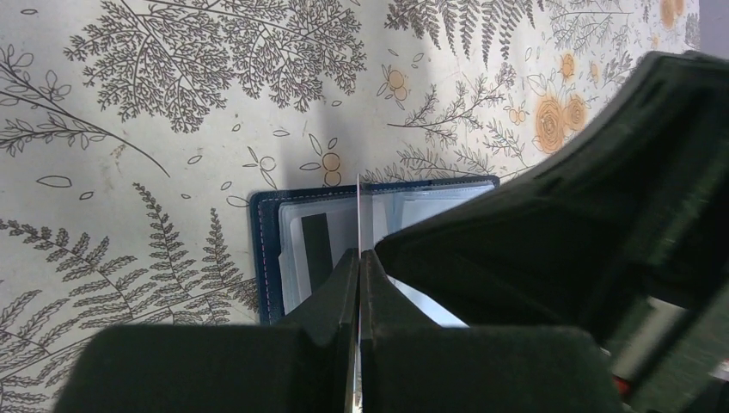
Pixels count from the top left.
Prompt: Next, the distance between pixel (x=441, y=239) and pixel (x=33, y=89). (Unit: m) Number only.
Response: 0.144

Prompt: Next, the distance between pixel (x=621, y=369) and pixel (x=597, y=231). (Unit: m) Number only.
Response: 0.038

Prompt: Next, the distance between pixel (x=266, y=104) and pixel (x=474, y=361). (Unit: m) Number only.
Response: 0.150

